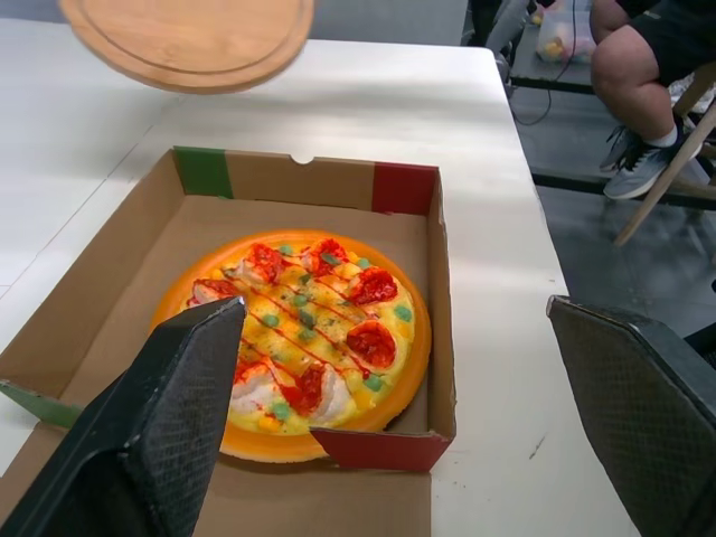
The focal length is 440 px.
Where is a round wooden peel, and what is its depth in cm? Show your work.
Position in the image: (175, 45)
Endpoints: (88, 46), (301, 46)
Size in the image = 301 - 88 = 213 px
Actual size ~ 15.0 cm
Depth = focal length * actual size / size in the image = 440 * 15.0 / 213 = 31.0 cm
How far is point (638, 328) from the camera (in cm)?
7.3
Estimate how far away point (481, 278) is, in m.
0.31
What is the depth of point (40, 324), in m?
0.23
